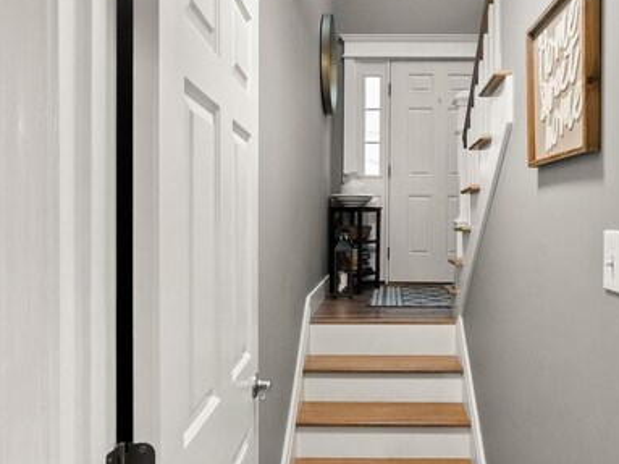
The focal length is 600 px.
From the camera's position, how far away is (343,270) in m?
4.42

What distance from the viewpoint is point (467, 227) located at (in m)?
2.85

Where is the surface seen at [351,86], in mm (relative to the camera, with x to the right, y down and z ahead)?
(378, -1280, 5275)

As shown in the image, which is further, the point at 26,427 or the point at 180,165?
the point at 180,165

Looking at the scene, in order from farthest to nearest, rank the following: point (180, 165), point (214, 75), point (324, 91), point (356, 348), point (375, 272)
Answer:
point (375, 272) → point (324, 91) → point (356, 348) → point (214, 75) → point (180, 165)

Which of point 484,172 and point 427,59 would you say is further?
point 427,59

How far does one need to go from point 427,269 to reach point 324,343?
89.7 inches

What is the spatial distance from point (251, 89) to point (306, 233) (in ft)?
5.99

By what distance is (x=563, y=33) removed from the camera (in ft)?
4.47

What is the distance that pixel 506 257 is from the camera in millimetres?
2070

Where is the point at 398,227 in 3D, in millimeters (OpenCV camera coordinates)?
(799, -43, 5297)

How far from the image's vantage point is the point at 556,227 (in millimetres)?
1472

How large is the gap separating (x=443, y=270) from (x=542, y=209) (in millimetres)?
3728

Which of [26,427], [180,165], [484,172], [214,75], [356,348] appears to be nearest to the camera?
[26,427]

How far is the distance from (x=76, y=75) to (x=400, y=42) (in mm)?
4819

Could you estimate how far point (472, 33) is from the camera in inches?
204

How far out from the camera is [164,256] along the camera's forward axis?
0.91 m

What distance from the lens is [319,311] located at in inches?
143

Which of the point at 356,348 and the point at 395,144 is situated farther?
the point at 395,144

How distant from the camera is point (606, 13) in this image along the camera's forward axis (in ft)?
3.72

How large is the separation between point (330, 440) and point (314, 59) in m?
2.25

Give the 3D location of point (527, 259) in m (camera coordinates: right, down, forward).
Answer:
(0.67, 0.08, 1.77)

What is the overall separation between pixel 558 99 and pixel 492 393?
130 centimetres
